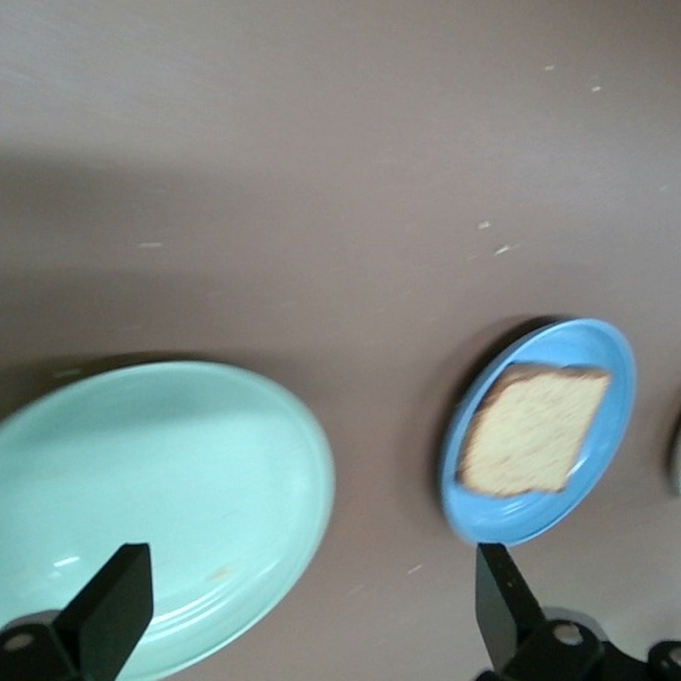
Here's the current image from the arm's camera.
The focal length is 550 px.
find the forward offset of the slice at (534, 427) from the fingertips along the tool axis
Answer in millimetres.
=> It's 239 mm.
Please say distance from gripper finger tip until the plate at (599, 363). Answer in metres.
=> I estimate 0.340 m.
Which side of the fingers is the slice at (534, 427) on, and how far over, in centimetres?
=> That's 14.5 cm to the right.
